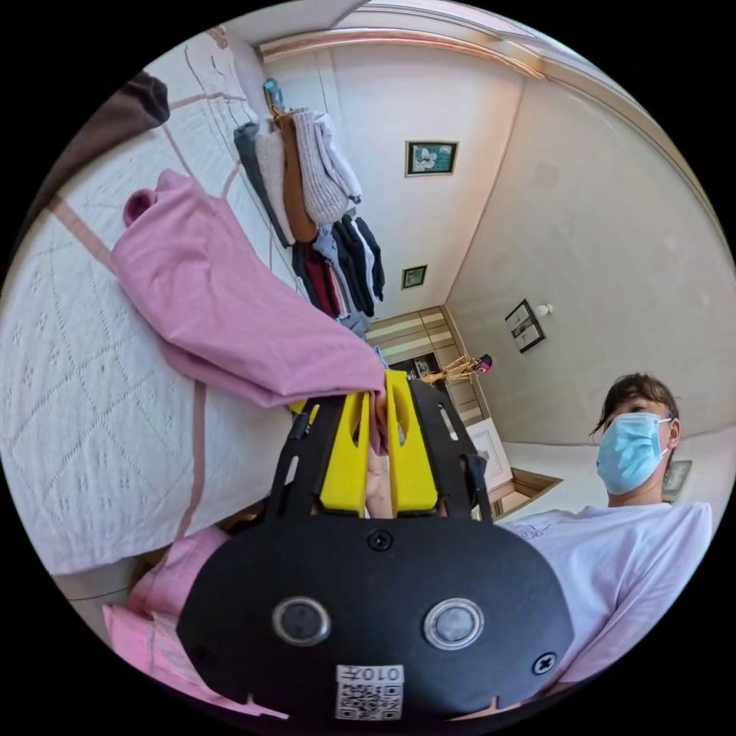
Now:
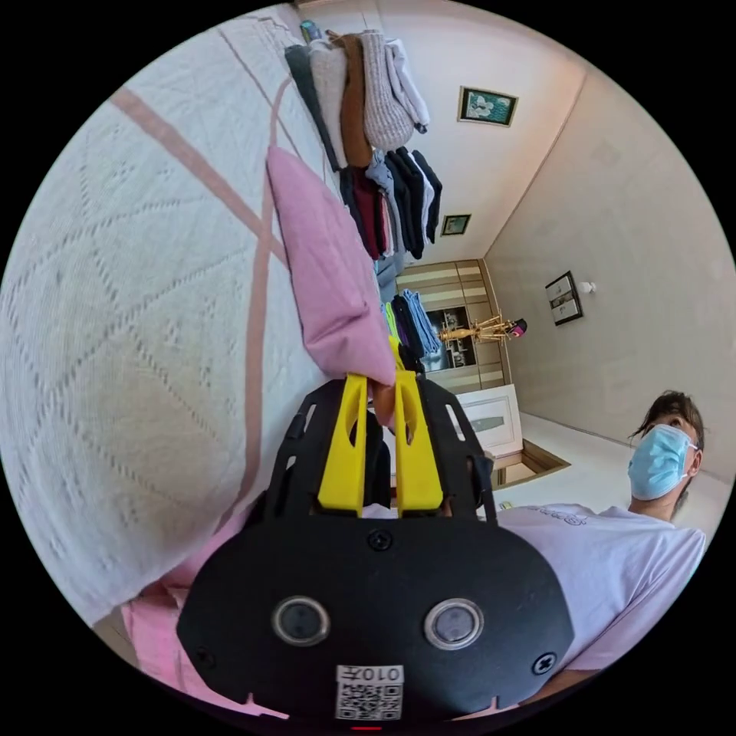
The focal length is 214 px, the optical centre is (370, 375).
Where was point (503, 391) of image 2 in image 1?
[482, 426]
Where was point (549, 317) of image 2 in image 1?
[513, 346]
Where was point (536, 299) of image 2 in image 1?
[498, 332]
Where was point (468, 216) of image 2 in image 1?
[425, 266]
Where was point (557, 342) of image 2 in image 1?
[527, 368]
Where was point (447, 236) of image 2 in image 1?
[407, 289]
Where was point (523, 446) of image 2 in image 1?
[512, 475]
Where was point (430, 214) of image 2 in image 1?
[374, 275]
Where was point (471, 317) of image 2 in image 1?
[441, 361]
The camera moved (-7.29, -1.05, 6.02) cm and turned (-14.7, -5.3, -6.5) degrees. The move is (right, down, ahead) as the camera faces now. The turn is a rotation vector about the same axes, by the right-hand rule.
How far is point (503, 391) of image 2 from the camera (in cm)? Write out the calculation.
Match in image 1: (482, 426)
Lens distortion: too large to triangulate
Depth: about 264.2 cm
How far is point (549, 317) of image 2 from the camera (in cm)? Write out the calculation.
Match in image 1: (513, 346)
Lens distortion: too large to triangulate
Depth: about 245.4 cm
